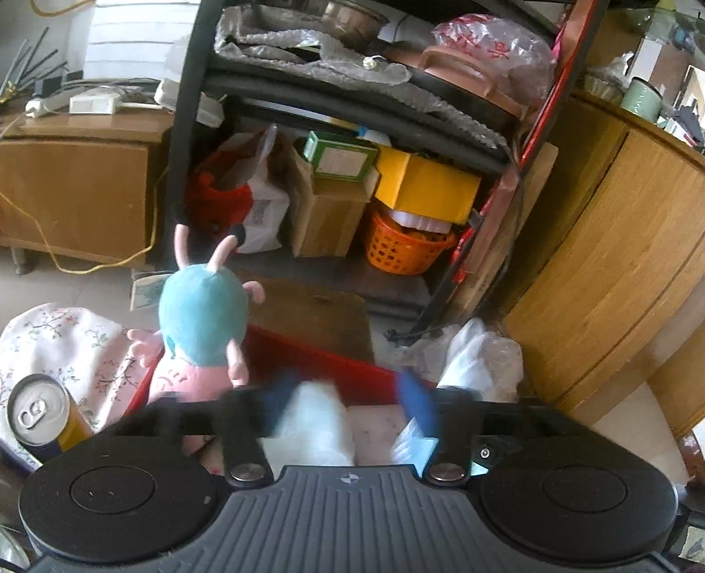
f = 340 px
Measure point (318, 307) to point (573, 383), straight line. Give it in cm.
53.9
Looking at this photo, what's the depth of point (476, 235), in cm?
58.2
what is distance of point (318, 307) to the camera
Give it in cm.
46.0
